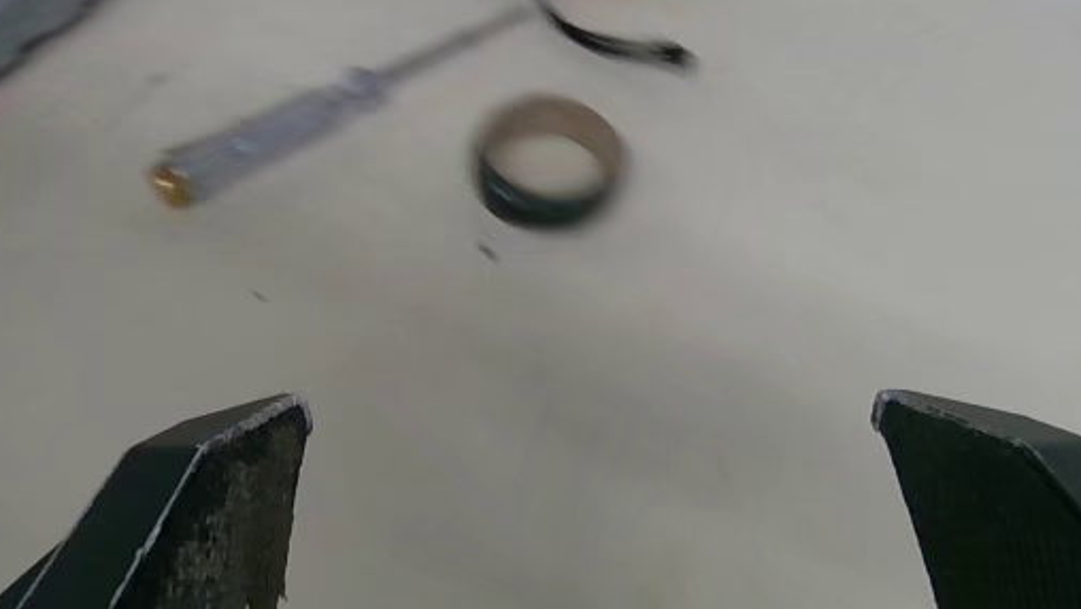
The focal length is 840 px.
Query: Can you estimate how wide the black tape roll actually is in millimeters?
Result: around 44 millimeters
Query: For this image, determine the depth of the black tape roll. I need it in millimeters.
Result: around 252 millimeters
